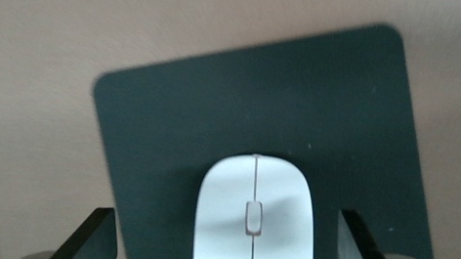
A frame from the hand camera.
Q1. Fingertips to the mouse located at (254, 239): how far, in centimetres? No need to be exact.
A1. 2

